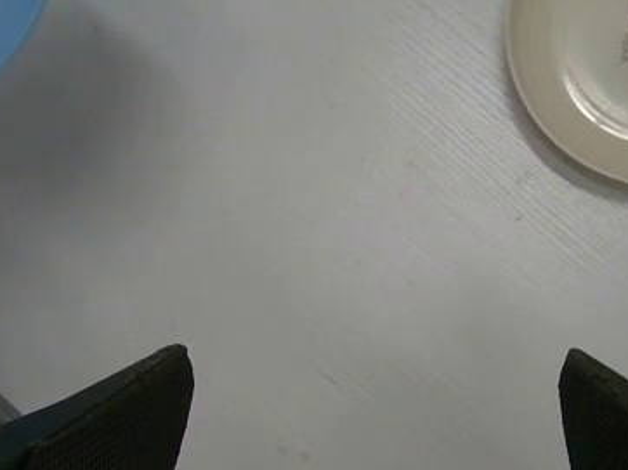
Tell me: pixel <453, 396> or pixel <106, 214>, which is nearer the camera? Reply in plain English. Pixel <453, 396> sits closer.
Can you measure pixel <474, 189> to pixel <66, 413>, in m? Round it. Reply in plain English. 0.36 m or so.
Kindly provide the distance between pixel <106, 214> and pixel <453, 396>. (in m) Round it. Reply in plain English. That's roughly 0.26 m.
I want to know how far pixel <66, 413> is from the camera. (in m) Round it. Reply in plain English. Maybe 0.11 m.
Depth to pixel <517, 375>, please. (in m) Round it. Reply in plain English. Roughly 0.41 m from the viewpoint.
Given 0.74 m, is pixel <529, 26> nearer the camera than that? Return a boolean. true
how about pixel <474, 189>, is it farther than 1.1 m from the camera
Return a boolean. false
how far away is pixel <529, 26> from pixel <98, 208>
(in m) Round it. Reply in plain English. Around 0.31 m, point to point.
